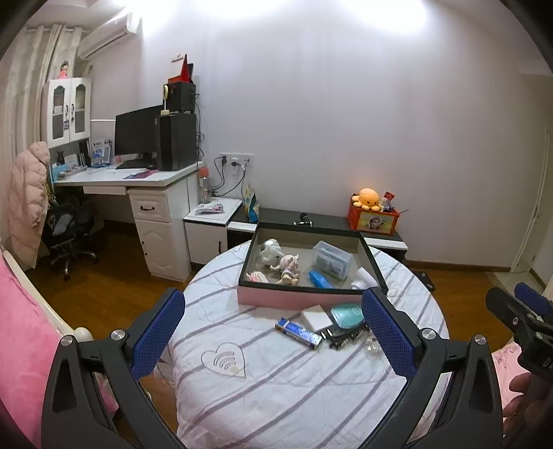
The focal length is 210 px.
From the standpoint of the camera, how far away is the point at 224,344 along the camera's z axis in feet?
0.963

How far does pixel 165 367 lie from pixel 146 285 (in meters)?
1.164

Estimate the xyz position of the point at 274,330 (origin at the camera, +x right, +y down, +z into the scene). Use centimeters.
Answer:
(-0.3, 17.9, 33.0)

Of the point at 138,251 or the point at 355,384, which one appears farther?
the point at 138,251

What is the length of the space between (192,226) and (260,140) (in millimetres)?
745

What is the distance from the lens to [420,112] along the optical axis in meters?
1.147

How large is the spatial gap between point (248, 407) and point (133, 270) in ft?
5.272

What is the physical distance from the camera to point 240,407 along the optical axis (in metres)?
0.201

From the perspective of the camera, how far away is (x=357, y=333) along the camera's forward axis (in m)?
0.308

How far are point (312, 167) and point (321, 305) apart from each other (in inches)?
48.20

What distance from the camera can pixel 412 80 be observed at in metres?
1.051

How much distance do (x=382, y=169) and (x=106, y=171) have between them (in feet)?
7.136

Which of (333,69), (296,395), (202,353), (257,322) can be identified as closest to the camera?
(296,395)

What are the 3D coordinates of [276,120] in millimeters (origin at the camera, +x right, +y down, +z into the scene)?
(1, -704, 1337)

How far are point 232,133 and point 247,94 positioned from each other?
0.997 ft

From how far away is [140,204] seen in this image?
43.43 inches

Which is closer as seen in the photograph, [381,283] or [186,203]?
[381,283]

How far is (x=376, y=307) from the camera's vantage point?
0.090 metres

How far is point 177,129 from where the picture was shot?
44.63 inches

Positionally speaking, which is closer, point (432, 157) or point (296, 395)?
point (296, 395)

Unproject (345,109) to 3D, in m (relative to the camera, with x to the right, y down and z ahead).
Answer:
(0.468, -0.774, 1.246)

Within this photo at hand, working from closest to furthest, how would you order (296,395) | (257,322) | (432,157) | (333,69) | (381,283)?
(296,395)
(257,322)
(381,283)
(333,69)
(432,157)

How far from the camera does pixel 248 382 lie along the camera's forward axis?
239 mm
